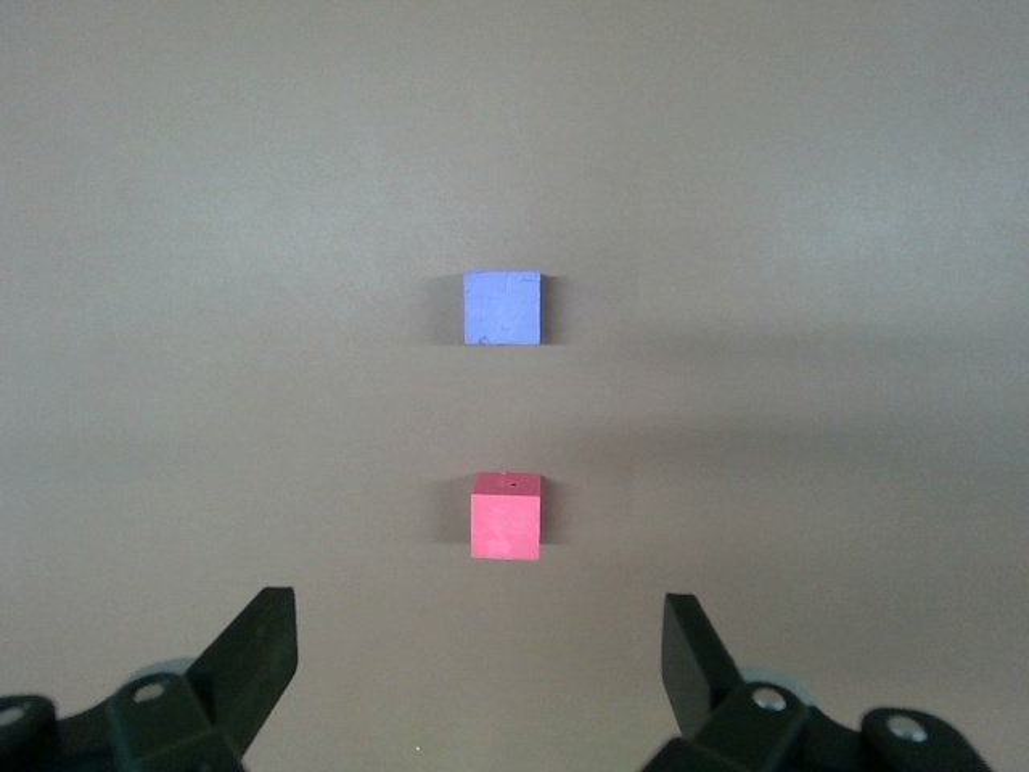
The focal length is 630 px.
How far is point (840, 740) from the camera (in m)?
0.102
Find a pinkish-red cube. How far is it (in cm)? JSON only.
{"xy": [505, 497], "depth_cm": 53.6}
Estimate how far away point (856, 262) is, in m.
0.547
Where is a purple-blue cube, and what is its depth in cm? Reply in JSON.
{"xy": [502, 298], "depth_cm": 50.5}
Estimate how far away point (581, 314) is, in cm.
56.3
